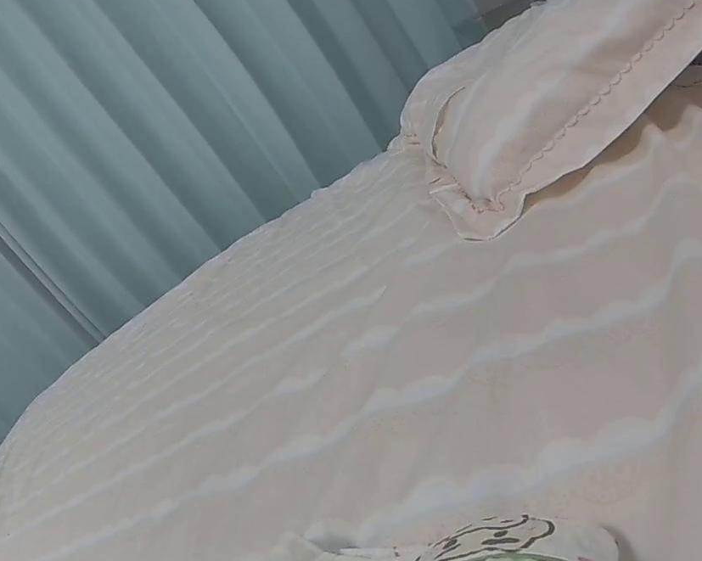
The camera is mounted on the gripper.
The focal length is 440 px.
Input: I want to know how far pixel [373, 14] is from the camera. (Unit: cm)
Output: I'd estimate 122.5 cm.
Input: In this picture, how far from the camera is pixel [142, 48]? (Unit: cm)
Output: Maybe 119.9 cm.
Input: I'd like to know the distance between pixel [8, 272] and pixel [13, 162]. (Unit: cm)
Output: Best guess: 42.0 cm.
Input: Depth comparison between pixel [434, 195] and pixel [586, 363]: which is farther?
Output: Pixel [434, 195], it's more distant.
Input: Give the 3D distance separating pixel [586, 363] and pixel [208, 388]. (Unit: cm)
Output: About 36.0 cm.
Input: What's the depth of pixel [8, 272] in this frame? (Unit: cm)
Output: Pixel [8, 272] sits about 144.5 cm away.
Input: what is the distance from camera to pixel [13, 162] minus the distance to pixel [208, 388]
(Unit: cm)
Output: That's about 87.5 cm.
